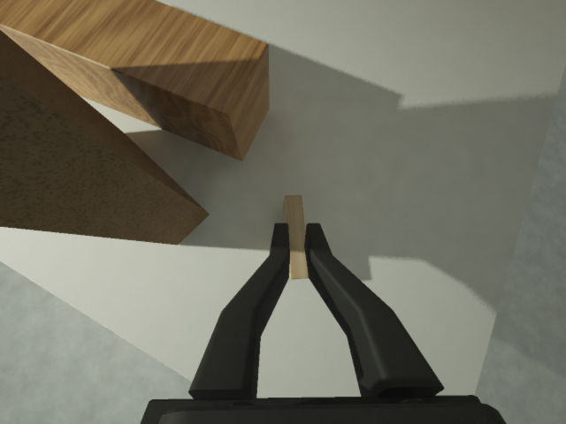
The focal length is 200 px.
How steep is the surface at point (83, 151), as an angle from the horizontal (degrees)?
90
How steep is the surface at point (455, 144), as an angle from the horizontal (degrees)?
0
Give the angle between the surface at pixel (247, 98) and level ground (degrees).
90
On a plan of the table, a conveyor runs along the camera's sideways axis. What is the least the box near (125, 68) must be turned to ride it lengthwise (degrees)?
22
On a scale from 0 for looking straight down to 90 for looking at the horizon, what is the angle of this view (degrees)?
13
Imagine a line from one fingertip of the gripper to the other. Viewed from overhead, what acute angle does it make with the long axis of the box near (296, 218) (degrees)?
87
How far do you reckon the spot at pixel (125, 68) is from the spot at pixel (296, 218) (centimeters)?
15
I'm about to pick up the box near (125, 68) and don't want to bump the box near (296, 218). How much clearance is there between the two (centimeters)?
6
